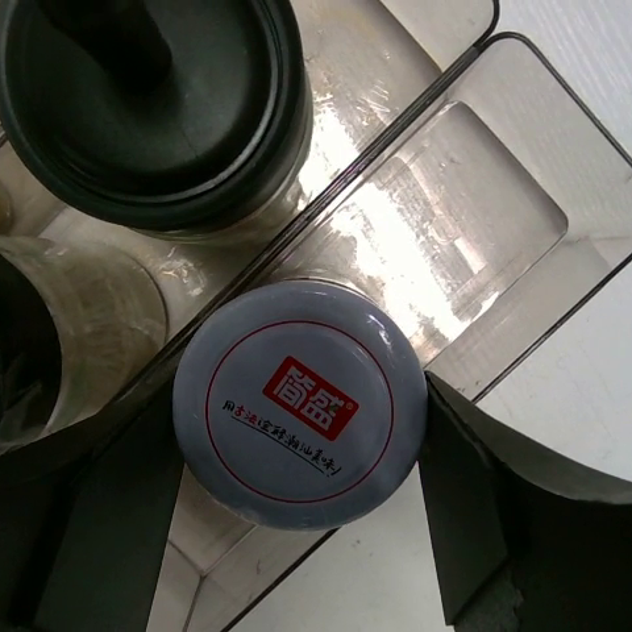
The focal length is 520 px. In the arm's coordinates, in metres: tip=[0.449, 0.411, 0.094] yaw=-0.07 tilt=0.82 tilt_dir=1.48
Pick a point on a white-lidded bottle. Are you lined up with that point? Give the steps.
White-lidded bottle: pixel (298, 408)
Where the gripper would land if lowered straight down: (303, 381)
Gap right in the picture: about 0.000 m
Gap up in the picture: about -0.002 m
Picture right, in the arm's axes = (cos(yaw), sin(yaw)) = (cos(-0.07), sin(-0.07)) = (0.998, -0.070)
Picture up, in the arm's axes = (-sin(yaw), cos(yaw)) = (0.070, 0.998)
Move = gap right * picture right + gap up * picture up = 0.000 * (0.998, -0.070) + (-0.002) * (0.070, 0.998) = (0.000, -0.002) m
New position = tip + move = (0.449, 0.411) + (0.000, -0.002) = (0.449, 0.409) m
Distance to move = sqrt(0.000^2 + (-0.002)^2) = 0.002 m
Lined up (within 0.02 m)? 0.002 < 0.02, so yes
